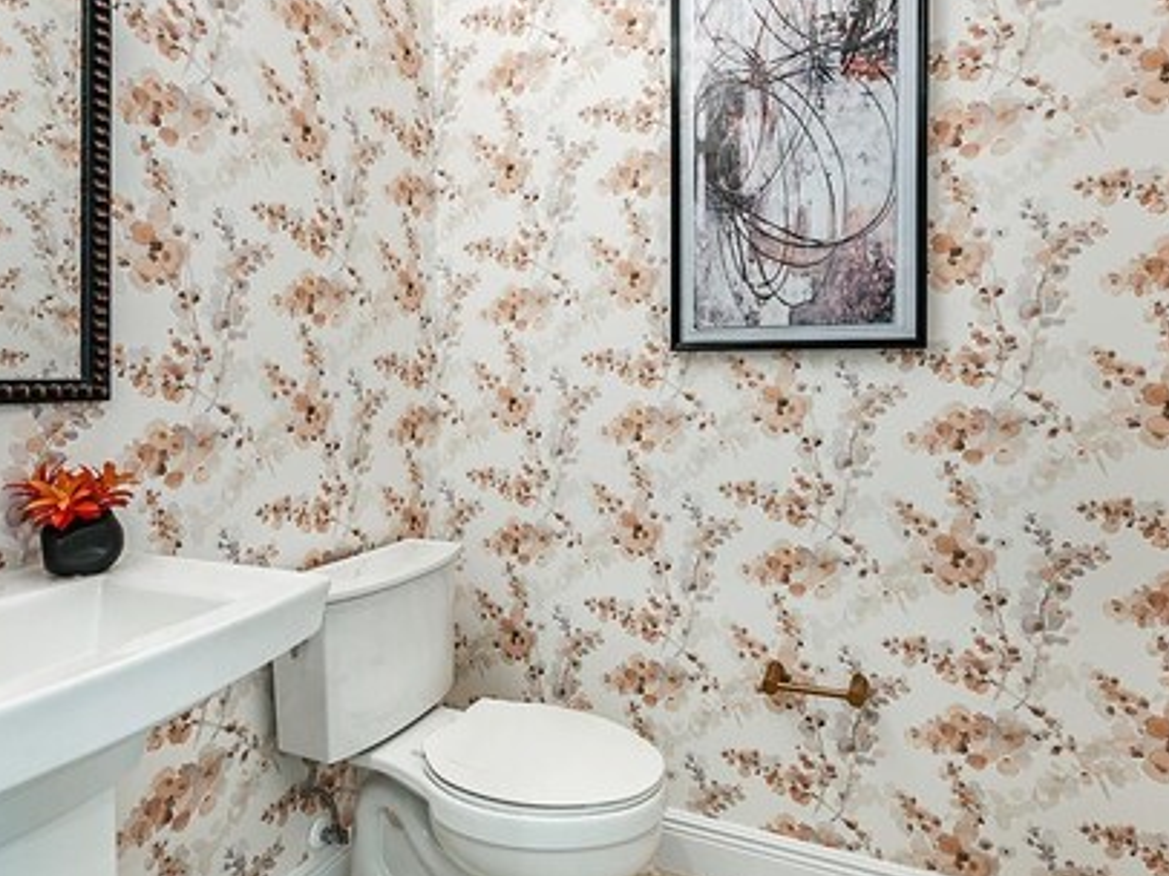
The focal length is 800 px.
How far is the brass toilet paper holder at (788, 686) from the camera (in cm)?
159.3
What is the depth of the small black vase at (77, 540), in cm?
112.6
